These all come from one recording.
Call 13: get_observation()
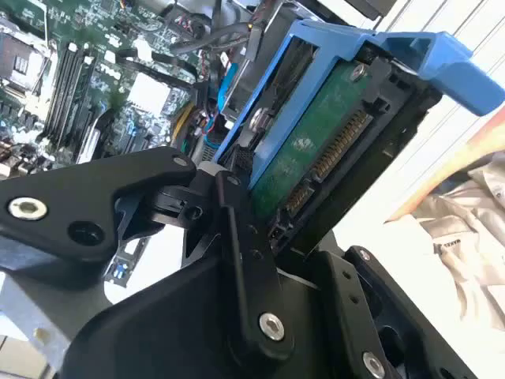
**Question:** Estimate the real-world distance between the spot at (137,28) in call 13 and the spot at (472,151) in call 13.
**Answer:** ~546 mm

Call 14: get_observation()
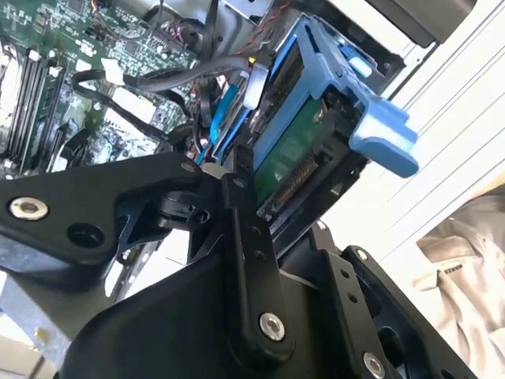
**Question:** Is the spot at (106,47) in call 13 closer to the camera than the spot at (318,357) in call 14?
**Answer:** no

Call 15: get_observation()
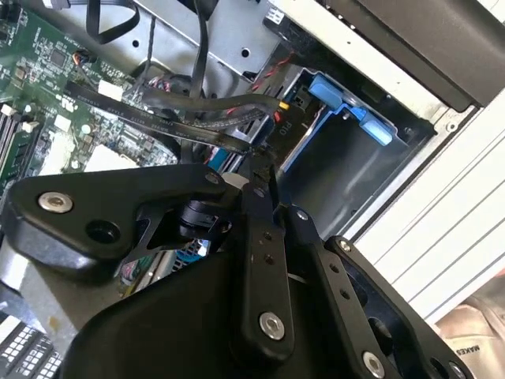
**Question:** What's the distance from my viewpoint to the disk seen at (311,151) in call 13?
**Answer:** ~101 mm

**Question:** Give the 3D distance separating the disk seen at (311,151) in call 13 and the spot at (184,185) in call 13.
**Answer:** ~44 mm

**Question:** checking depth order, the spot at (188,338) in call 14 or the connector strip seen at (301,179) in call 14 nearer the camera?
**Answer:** the spot at (188,338) in call 14

